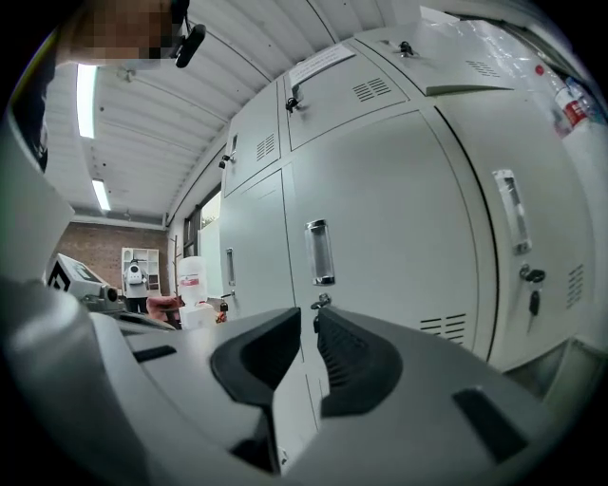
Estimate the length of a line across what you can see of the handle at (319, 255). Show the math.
Actual span ≈ 11.2 cm
Endpoints: (314, 220), (324, 285)
Apparent span = sqrt((324 - 314)^2 + (285 - 220)^2) = 66 px
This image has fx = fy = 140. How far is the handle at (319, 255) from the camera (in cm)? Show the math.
Distance = focal length * actual span / apparent span = 140 * 11.2 / 66 = 23.8 cm
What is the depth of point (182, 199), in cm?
234.6
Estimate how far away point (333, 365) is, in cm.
8.9
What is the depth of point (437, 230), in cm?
14.9
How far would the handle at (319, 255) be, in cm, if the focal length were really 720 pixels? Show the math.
Distance = focal length * actual span / apparent span = 720 * 11.2 / 66 = 122.2 cm
